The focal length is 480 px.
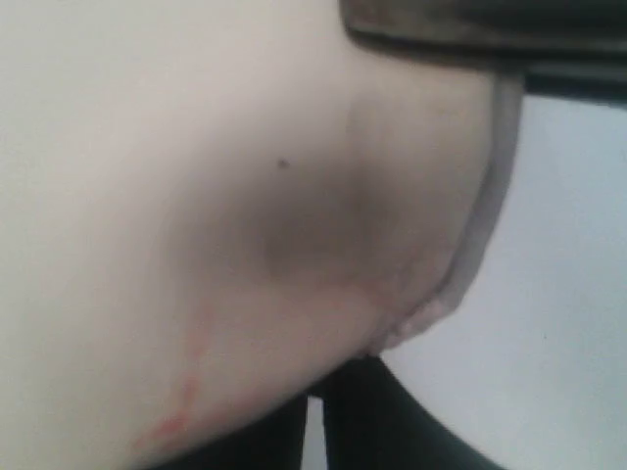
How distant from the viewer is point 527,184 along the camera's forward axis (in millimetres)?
288

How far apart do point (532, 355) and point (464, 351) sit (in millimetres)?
52

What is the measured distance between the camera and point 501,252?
259mm

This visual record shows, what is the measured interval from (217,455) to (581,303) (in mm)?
287

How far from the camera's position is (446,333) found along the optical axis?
8.78 inches

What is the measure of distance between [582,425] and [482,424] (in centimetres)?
8.1

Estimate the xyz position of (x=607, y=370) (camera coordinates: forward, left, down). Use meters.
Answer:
(0.288, -0.175, 0.093)

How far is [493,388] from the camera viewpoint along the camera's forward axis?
232 mm

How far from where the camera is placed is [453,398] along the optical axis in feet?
0.71

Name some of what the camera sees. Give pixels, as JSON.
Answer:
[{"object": "smudged cream fabric", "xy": [197, 196]}]

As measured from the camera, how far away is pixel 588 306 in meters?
0.29

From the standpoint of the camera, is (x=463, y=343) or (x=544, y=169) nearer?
(x=463, y=343)

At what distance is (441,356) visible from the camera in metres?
0.22

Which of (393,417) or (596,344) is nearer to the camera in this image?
(393,417)

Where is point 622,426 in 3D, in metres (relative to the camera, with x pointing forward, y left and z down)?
(0.283, -0.181, 0.125)

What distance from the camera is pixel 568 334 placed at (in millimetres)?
275

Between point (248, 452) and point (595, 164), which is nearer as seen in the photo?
point (248, 452)
